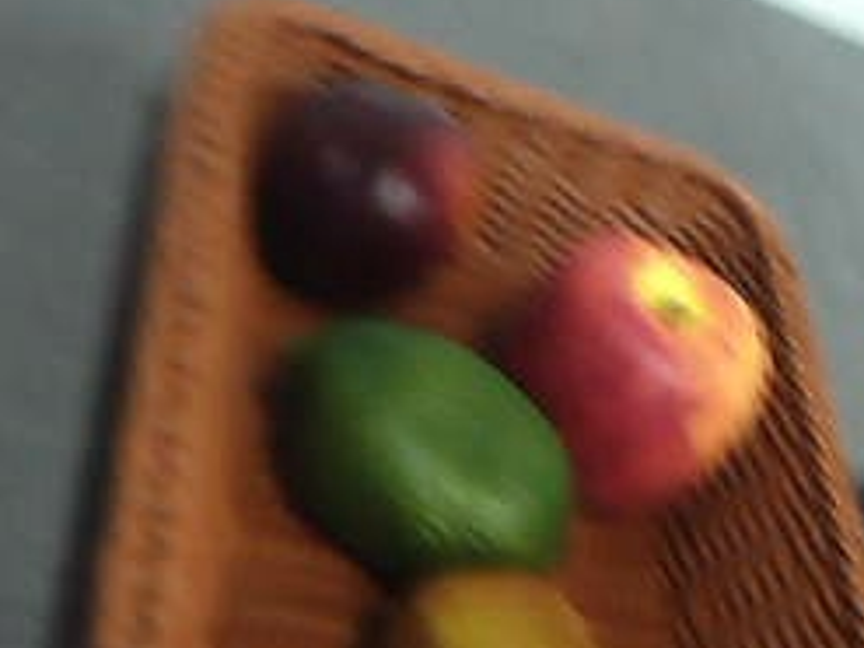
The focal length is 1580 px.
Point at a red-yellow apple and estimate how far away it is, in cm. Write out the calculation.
Position in the image: (634, 345)
Opposite edges: (577, 250), (707, 470)
Span in the image = √((707 - 577)² + (470 - 250)²) = 256 px
Physical span ≈ 6.9 cm
Depth = focal length · physical span / span in the image = 1580 · 6.9 / 256 = 42.6 cm
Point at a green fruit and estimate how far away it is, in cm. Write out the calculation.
Position in the image: (425, 464)
Opposite edges: (281, 448), (564, 448)
Span in the image = 564 - 281 = 283 px
Physical span ≈ 6.8 cm
Depth = focal length · physical span / span in the image = 1580 · 6.8 / 283 = 38.0 cm
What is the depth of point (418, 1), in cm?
62.7
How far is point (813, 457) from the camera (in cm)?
44.1
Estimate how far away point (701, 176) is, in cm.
50.9
